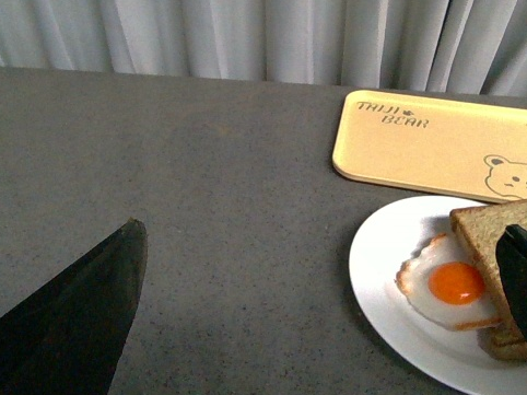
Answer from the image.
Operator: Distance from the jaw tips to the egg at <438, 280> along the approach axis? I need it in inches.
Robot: 7.2 in
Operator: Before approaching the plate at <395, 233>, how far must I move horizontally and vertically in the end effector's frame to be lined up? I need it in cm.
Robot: 10.2 cm to the right, then 21.4 cm down
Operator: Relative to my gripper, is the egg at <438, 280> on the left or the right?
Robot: right
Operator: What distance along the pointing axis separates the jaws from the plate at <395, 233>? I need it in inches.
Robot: 9.5 in
